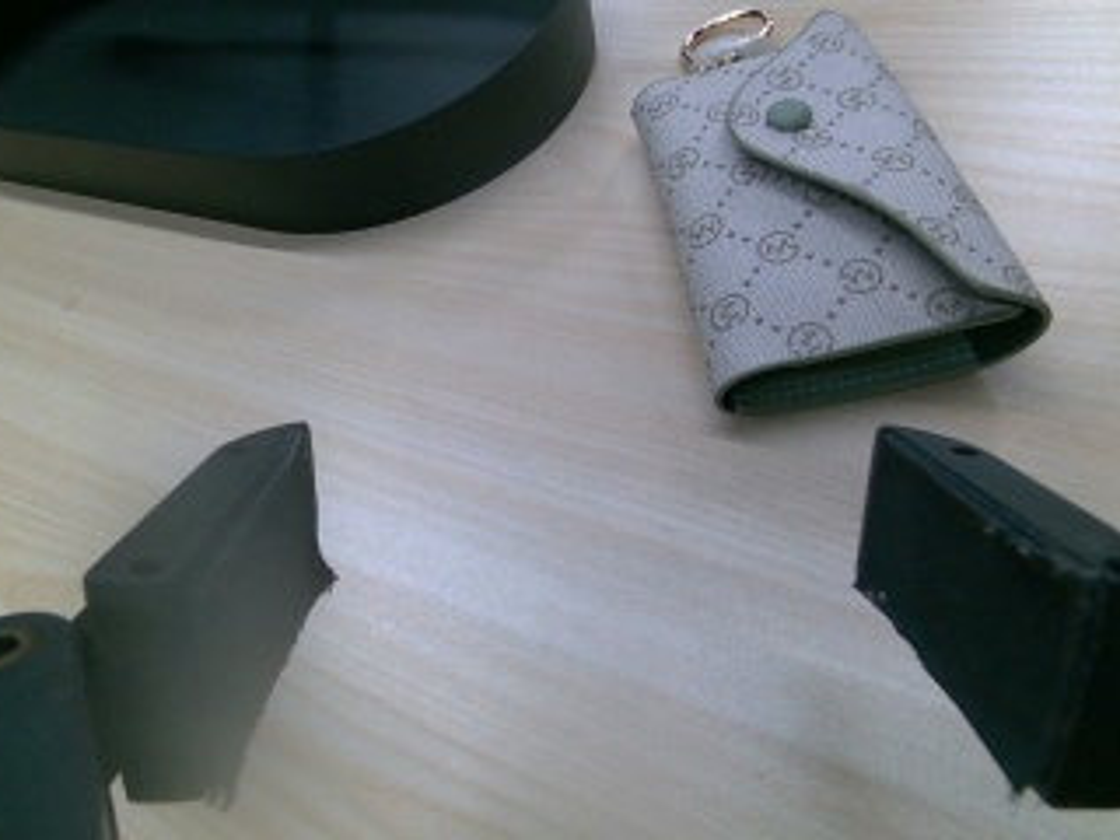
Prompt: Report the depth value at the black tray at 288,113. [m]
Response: 0.273 m

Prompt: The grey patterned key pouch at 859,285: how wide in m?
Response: 0.061 m

